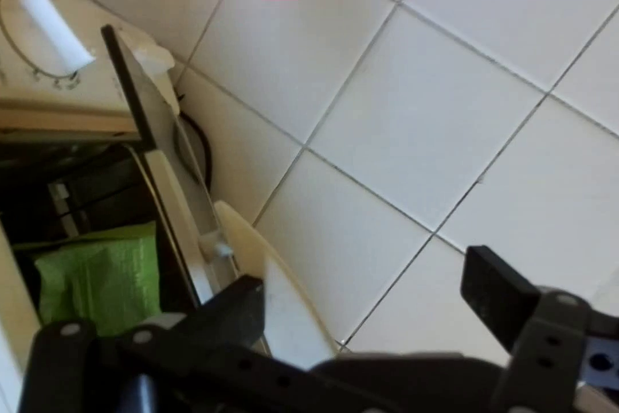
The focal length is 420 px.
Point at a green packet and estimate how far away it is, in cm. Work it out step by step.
Location: (98, 276)
Edge pixels: (38, 294), (159, 273)
Apparent span = sqrt((159 - 38)**2 + (294 - 273)**2) = 123 px
Actual span ~ 7.6 cm
Depth = focal length * actual span / apparent span = 420 * 7.6 / 123 = 26.0 cm
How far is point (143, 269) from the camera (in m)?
0.261
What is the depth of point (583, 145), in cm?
26.3
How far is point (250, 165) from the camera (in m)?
0.323
